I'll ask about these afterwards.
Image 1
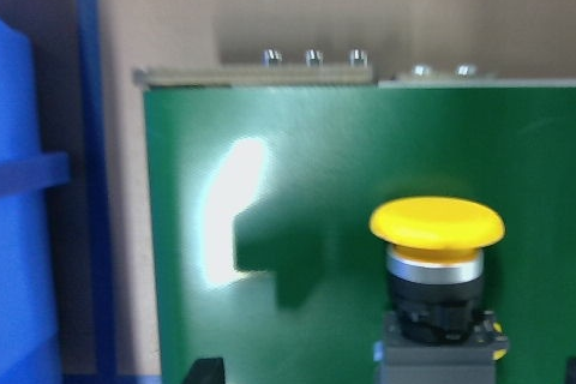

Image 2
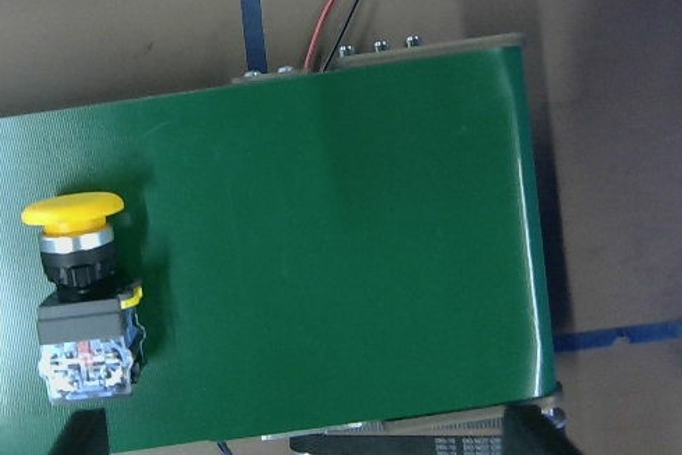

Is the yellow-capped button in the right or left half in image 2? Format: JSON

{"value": "left"}

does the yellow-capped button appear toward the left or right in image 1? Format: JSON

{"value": "right"}

